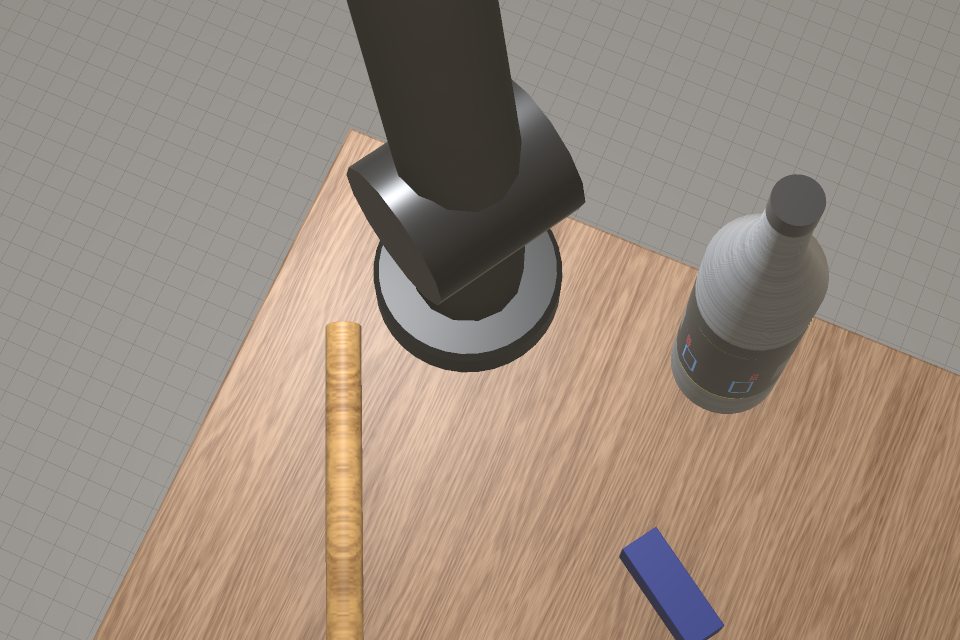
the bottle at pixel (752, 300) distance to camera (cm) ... 102
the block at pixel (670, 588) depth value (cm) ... 115
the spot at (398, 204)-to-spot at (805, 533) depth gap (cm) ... 17
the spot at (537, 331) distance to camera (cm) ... 120
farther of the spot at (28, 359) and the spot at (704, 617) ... spot at (28, 359)
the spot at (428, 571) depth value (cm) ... 118
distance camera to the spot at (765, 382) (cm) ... 115
